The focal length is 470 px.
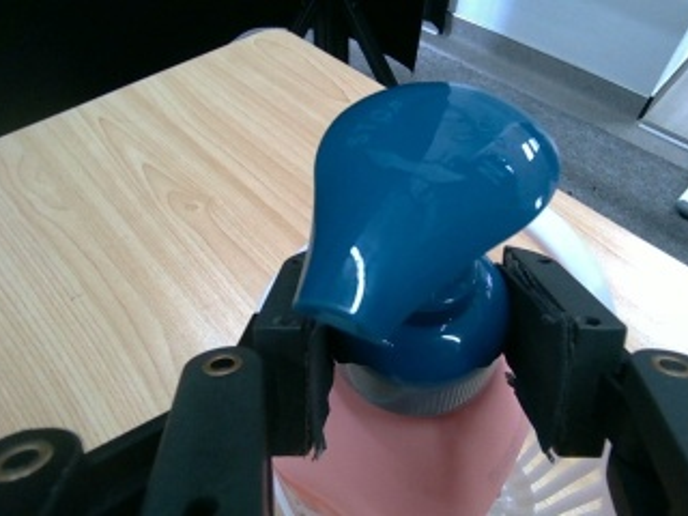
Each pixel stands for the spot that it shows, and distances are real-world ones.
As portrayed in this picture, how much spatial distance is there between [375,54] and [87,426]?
4.225 feet

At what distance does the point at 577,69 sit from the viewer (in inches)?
54.69

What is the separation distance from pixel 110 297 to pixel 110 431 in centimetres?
8.2

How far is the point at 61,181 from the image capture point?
0.35m

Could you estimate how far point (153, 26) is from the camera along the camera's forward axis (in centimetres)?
119.0

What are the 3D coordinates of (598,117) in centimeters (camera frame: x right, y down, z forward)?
(77.6, -42.9, 136.5)

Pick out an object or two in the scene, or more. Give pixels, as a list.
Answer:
- pink bottle (405, 446)

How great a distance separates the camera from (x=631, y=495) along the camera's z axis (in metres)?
0.06

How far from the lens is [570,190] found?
1191mm

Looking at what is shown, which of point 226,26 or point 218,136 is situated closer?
point 218,136

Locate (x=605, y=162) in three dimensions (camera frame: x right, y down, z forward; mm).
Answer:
(728, -267, 1249)

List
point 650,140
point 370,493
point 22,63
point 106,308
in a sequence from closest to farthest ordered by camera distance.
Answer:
point 370,493
point 106,308
point 22,63
point 650,140

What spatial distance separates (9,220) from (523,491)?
1.154 ft

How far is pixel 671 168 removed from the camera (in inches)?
48.24

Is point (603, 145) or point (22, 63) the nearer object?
point (22, 63)

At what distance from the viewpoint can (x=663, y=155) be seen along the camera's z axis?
1.25 metres

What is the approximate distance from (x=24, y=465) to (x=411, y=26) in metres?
1.35

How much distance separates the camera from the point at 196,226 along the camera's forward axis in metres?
0.32
